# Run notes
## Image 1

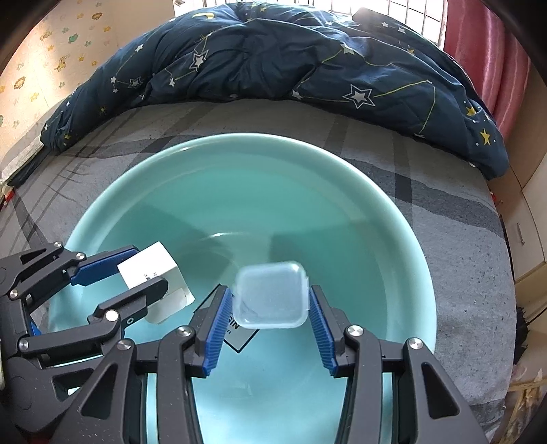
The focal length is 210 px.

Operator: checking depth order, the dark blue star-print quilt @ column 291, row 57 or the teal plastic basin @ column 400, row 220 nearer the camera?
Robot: teal plastic basin
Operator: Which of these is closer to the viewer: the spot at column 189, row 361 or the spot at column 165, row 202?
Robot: spot at column 189, row 361
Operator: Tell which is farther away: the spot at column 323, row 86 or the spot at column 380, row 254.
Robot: spot at column 323, row 86
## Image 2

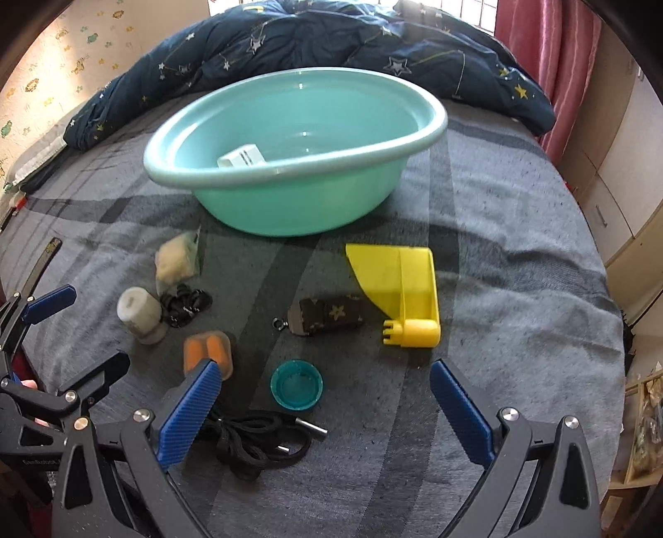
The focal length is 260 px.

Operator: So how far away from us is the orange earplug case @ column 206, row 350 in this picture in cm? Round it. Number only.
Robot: 14
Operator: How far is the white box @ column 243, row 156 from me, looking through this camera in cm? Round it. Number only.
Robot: 23
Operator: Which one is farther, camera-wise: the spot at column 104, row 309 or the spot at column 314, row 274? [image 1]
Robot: spot at column 314, row 274
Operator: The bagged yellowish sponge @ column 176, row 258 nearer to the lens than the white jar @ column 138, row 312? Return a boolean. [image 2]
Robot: false
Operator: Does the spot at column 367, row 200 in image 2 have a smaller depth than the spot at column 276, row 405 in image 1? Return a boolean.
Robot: false
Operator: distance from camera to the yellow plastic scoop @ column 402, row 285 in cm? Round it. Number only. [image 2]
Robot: 16
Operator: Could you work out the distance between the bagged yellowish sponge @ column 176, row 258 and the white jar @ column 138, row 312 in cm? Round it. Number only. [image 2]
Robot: 6
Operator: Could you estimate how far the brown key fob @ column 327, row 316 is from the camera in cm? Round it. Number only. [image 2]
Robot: 16
